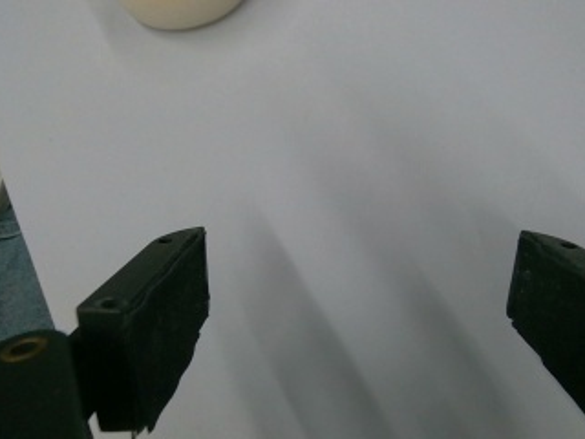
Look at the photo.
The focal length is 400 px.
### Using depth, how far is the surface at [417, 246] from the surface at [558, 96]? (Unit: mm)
79 mm

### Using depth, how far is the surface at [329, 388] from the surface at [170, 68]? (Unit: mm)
139 mm

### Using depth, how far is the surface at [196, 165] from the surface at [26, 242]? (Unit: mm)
67 mm

